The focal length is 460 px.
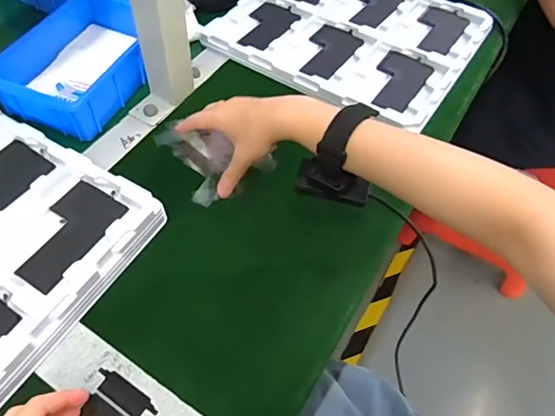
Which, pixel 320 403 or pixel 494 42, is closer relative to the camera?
pixel 320 403

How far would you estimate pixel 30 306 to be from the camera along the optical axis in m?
0.367

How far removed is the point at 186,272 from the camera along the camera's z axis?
42.5 cm

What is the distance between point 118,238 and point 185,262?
6.4 cm

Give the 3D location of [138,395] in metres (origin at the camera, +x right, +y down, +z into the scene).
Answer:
(-0.111, 0.149, 0.362)

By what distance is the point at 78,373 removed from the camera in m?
0.369

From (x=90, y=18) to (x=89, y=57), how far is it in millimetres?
57

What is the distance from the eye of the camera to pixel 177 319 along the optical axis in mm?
401

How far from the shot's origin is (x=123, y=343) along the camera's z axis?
38.5 centimetres

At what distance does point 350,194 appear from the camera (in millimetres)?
424

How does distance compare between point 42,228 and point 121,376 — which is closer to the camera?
point 121,376

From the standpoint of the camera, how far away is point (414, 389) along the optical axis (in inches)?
42.01

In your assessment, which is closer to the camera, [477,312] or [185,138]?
[185,138]

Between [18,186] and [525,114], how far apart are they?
2.515 feet

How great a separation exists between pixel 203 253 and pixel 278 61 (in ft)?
0.939

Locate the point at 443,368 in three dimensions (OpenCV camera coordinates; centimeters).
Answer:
(36.6, 35.7, 104.2)

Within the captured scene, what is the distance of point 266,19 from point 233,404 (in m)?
0.504

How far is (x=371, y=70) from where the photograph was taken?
58.8 cm

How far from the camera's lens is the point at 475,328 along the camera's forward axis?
990 mm

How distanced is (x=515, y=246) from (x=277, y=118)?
215 mm

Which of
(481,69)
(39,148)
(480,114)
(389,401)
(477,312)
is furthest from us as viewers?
(477,312)

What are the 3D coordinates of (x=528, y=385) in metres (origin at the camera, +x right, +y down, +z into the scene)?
(0.509, 0.362, 0.965)

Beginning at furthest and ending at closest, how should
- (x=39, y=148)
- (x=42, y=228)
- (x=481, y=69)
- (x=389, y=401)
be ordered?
(x=481, y=69), (x=389, y=401), (x=39, y=148), (x=42, y=228)
